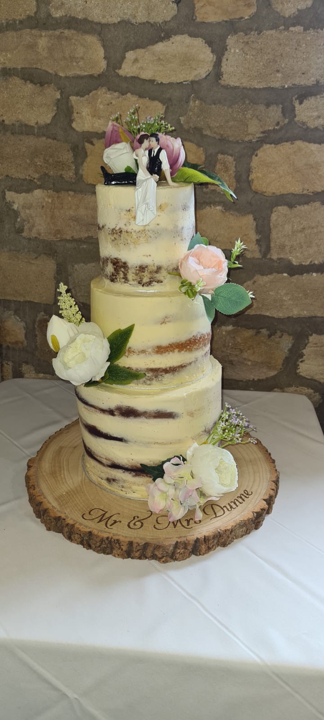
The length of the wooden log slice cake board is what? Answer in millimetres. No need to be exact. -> 390 millimeters
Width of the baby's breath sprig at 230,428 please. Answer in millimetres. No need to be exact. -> 70 millimeters
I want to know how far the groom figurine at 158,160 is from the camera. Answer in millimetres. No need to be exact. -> 1117 millimeters
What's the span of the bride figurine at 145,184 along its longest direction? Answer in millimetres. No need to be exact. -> 136 millimeters
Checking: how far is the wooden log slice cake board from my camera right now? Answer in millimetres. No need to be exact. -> 1195 millimeters
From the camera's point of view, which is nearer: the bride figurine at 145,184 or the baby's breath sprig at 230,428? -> The bride figurine
